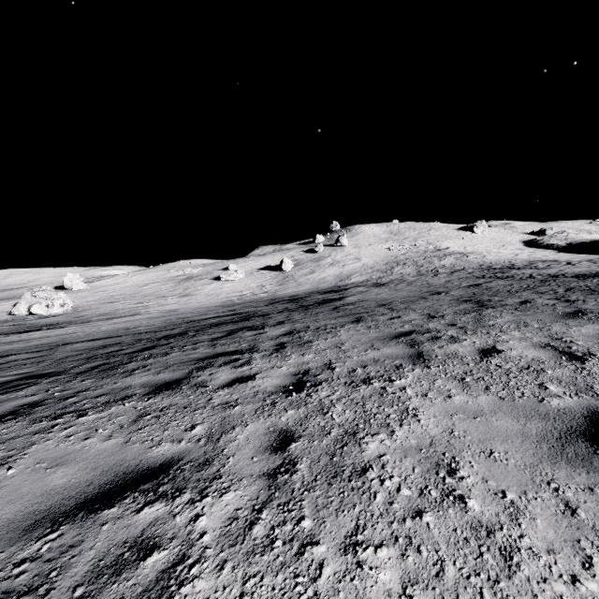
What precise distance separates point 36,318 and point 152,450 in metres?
34.1

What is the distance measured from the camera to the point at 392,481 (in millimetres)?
2260

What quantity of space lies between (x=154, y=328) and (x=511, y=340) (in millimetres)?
13462

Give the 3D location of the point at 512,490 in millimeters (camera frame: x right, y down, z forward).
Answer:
(1484, 1334, 2088)

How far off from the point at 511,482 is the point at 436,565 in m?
0.95

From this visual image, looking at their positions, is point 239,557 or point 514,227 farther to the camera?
point 514,227

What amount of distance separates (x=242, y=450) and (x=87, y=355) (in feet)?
25.7

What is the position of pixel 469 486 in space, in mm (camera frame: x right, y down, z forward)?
(1224, 1346, 2158)

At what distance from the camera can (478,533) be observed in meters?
1.80

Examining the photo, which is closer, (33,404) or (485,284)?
(33,404)

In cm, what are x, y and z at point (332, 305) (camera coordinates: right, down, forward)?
(167, 31, 1509)

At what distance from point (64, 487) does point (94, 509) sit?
529 millimetres

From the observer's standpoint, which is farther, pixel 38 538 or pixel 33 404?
pixel 33 404

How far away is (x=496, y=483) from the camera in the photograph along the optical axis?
2164mm

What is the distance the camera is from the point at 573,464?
228 cm

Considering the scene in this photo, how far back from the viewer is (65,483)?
8.37ft

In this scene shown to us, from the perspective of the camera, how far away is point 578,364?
4137 mm

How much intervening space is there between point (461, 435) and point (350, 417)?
1056mm

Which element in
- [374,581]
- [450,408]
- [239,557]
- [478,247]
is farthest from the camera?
[478,247]

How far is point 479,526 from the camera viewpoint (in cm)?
185

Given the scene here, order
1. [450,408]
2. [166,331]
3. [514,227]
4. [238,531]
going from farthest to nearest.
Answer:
1. [514,227]
2. [166,331]
3. [450,408]
4. [238,531]

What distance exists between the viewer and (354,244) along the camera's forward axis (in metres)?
63.0

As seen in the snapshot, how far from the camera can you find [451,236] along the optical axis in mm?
67125
